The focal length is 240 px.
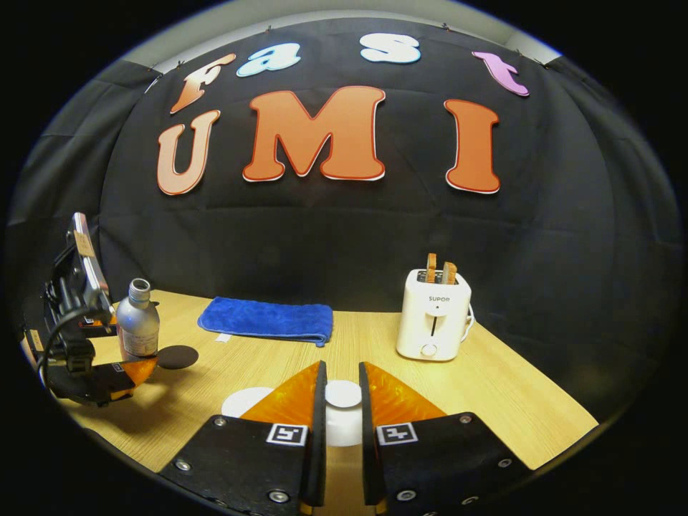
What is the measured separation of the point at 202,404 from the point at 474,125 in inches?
34.89

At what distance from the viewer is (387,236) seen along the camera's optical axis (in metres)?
0.59

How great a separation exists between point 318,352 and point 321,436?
39.5cm

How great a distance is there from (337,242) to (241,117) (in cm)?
54.5

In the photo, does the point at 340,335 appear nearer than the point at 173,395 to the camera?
No

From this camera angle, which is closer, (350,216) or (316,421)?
(316,421)

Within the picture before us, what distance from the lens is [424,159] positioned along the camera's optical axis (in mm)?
509

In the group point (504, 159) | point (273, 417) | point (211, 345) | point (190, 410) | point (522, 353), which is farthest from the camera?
point (522, 353)

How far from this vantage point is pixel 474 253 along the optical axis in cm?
56.5

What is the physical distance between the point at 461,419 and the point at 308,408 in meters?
0.07

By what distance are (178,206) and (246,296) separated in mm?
431

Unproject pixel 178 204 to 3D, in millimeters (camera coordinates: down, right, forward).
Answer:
(-213, -563, 610)

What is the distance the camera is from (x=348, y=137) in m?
0.52

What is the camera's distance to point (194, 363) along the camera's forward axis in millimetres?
322

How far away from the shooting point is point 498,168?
0.47 meters

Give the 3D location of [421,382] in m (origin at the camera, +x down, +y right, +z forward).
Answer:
(0.239, 0.134, 0.321)

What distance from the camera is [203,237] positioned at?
2.079 ft

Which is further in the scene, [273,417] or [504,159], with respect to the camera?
[504,159]

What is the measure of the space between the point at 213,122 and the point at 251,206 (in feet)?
1.26

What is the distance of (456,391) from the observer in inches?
10.98

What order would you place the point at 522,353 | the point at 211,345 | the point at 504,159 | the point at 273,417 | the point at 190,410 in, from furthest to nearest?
1. the point at 522,353
2. the point at 504,159
3. the point at 211,345
4. the point at 190,410
5. the point at 273,417

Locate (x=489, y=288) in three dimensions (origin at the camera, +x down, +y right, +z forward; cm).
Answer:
(10.0, 43.7, 58.2)

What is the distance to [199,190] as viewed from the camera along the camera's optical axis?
0.59 metres
